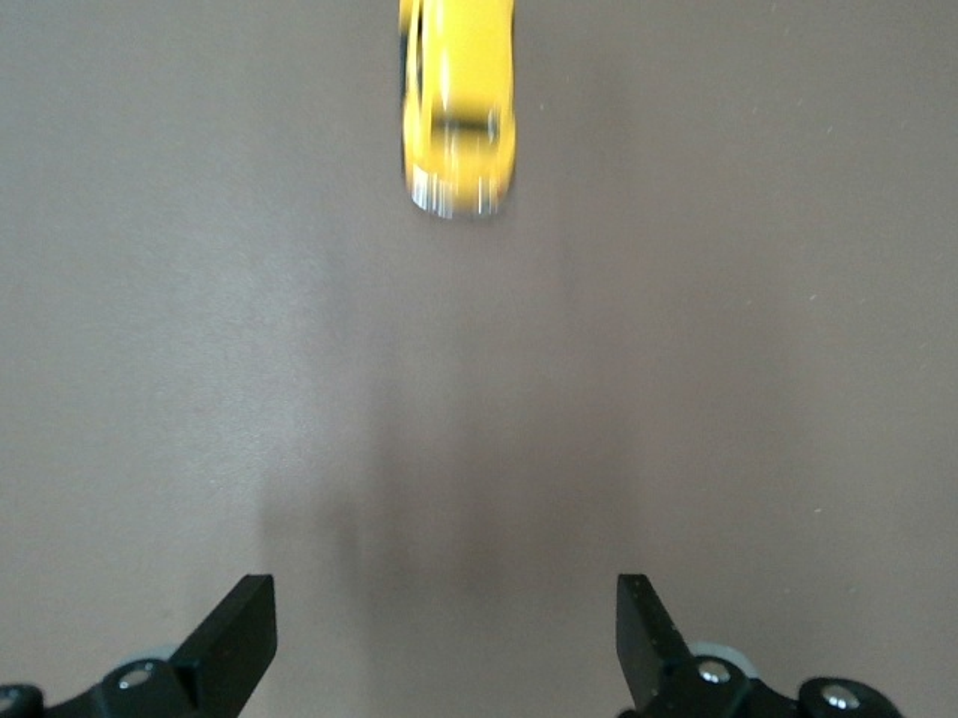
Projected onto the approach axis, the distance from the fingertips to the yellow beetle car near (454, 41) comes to 6.3 cm.
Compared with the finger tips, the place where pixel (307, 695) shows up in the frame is lower.
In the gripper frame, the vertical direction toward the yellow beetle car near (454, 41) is up.
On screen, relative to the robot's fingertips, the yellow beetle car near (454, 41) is higher.
